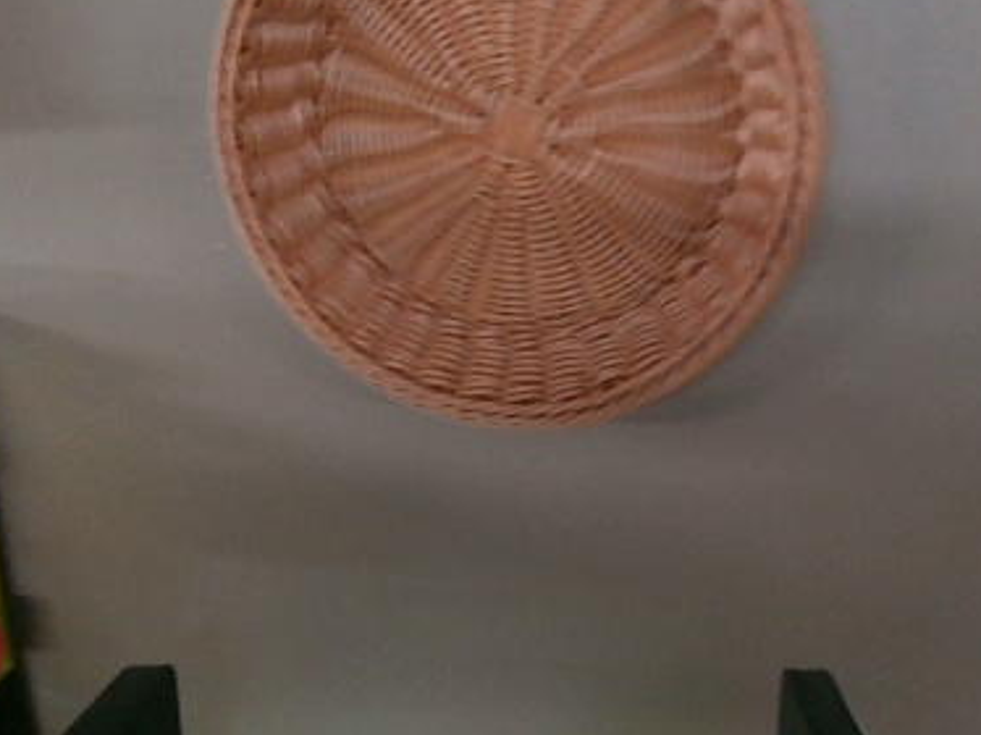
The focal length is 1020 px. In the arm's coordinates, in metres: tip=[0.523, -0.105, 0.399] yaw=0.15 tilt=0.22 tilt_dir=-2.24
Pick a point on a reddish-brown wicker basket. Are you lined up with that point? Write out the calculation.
Reddish-brown wicker basket: at (523, 106)
Where the gripper would land: (655, 228)
Gap right in the image ≈ -0.068 m
Gap up in the image ≈ 0.062 m
Image right, in the arm's axes = (cos(yaw), sin(yaw)) = (cos(0.15), sin(0.15)) = (0.989, 0.149)
Image up, in the arm's axes = (-sin(yaw), cos(yaw)) = (-0.149, 0.989)
Move = gap right × image right + gap up × image up = -0.068 × (0.989, 0.149) + 0.062 × (-0.149, 0.989) = (-0.076, 0.051) m
Goal = tip + move = (0.523, -0.105) + (-0.076, 0.051) = (0.447, -0.054) m
Distance to move = √((-0.076)² + 0.051²) = 0.092 m
Lined up (within 0.02 m)? 0.092 ≥ 0.02, so no
